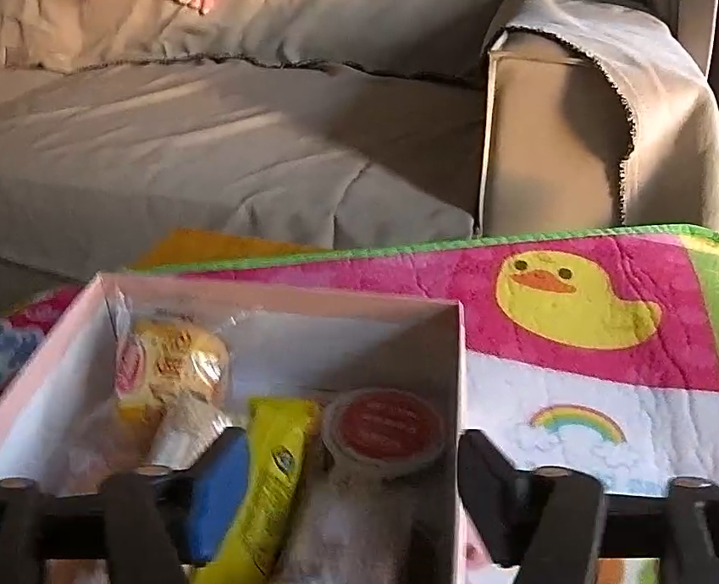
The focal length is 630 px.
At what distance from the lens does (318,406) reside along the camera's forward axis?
0.31m

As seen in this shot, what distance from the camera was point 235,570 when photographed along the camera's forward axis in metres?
0.22

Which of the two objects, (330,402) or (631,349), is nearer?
(330,402)

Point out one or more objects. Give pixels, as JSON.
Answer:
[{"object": "snacks", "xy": [256, 498]}]

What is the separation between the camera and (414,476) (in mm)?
278

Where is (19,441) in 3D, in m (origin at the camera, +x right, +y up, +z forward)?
(-0.150, -0.066, 0.244)

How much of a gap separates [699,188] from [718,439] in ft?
1.23

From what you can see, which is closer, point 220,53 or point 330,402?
point 330,402

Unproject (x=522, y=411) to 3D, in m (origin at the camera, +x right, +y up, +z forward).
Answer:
(0.090, -0.066, 0.337)

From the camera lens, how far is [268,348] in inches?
12.77

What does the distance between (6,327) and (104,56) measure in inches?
48.85

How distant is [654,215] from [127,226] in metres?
0.68

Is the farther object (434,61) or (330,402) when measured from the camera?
(434,61)

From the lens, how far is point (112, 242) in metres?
0.86

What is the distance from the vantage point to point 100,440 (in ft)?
0.89

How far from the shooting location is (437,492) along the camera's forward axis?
10.66 inches

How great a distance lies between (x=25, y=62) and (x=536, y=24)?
1398 millimetres

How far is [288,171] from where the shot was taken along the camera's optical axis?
806 millimetres
